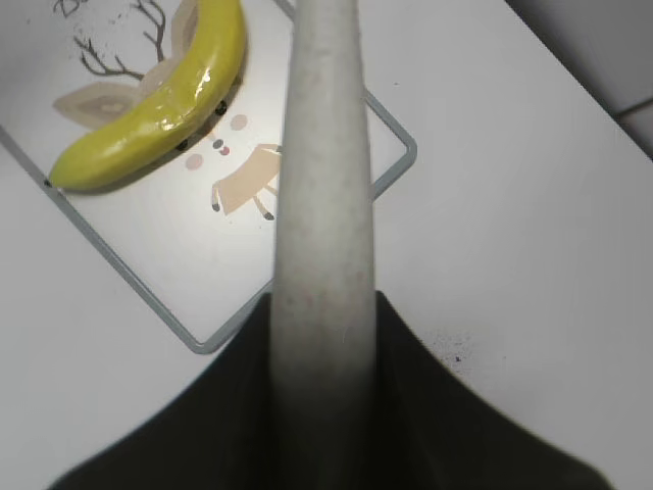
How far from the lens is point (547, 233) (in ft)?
1.239

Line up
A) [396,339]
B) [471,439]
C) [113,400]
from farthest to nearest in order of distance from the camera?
[113,400] → [396,339] → [471,439]

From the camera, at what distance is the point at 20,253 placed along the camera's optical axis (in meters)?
0.371

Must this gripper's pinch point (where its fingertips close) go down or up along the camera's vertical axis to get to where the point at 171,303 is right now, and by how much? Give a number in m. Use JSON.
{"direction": "down", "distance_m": 0.031}

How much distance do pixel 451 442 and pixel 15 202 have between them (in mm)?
397

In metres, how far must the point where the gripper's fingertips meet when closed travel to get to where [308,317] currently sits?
0.041

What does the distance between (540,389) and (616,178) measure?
0.168 meters

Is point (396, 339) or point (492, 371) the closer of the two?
point (396, 339)

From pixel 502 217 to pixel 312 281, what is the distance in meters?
0.326

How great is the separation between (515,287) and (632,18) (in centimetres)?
19.7

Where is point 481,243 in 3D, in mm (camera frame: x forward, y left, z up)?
(377, -114, -13)

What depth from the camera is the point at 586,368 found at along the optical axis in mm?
372

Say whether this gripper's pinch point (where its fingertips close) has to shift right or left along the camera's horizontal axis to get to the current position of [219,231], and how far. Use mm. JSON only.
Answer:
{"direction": "left", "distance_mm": 79}

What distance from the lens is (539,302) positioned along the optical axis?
375mm

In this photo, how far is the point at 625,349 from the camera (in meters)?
0.373

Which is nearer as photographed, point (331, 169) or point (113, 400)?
point (331, 169)

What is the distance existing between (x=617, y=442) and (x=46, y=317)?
428mm

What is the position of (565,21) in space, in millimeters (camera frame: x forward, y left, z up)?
(373, -175, 151)

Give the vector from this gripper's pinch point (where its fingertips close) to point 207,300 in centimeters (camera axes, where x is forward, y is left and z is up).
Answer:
(24.5, 8.7, -2.9)

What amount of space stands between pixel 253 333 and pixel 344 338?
0.022 m

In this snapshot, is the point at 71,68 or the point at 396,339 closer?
the point at 396,339

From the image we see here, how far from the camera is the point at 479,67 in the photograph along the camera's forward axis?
15.06 inches

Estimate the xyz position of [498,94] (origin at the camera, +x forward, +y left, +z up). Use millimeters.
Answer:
(382, -129, 100)

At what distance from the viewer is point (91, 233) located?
0.368m

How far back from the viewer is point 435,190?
0.378 m

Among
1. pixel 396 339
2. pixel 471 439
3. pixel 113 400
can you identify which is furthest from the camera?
pixel 113 400

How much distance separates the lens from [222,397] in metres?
0.076
